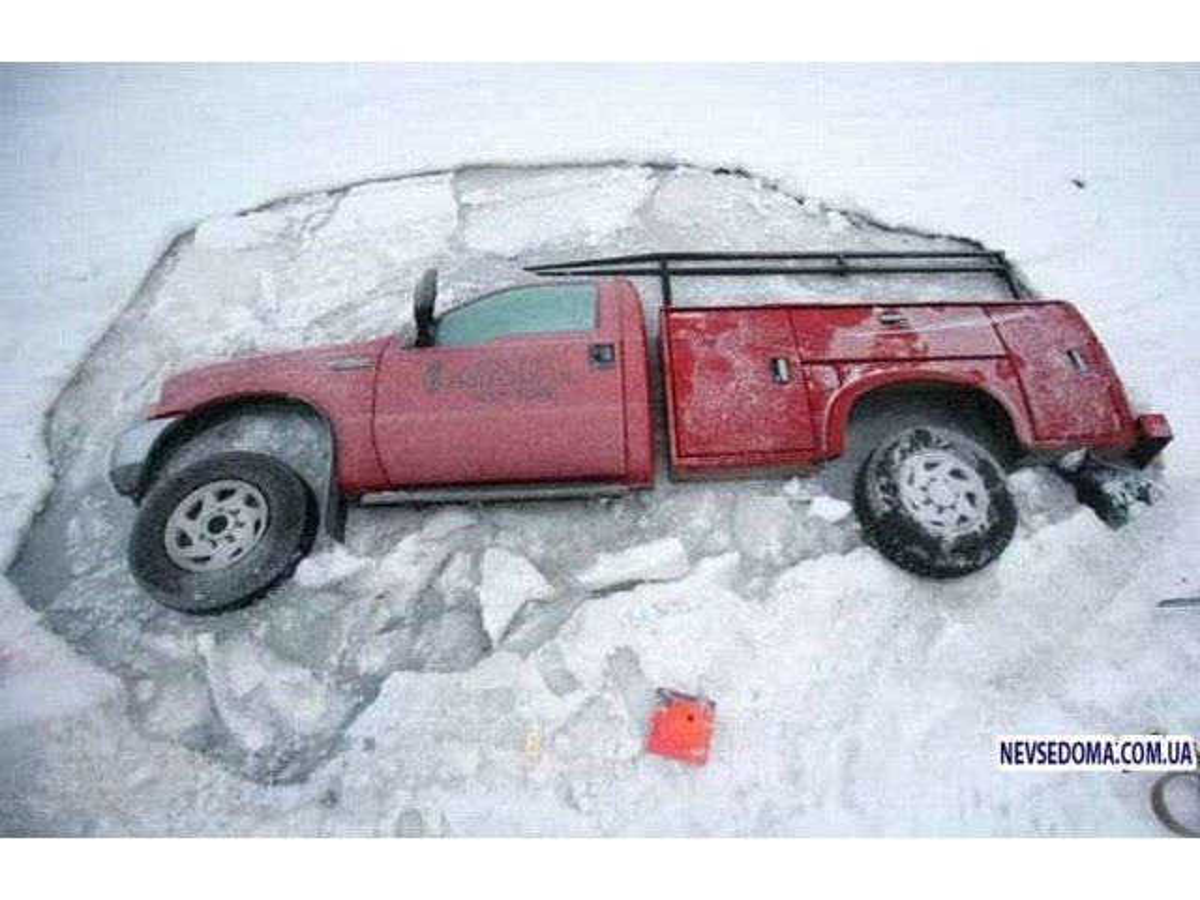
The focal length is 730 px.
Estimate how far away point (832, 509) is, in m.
3.453
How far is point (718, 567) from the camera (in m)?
3.301
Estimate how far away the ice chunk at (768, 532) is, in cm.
343.6
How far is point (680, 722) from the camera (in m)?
2.881
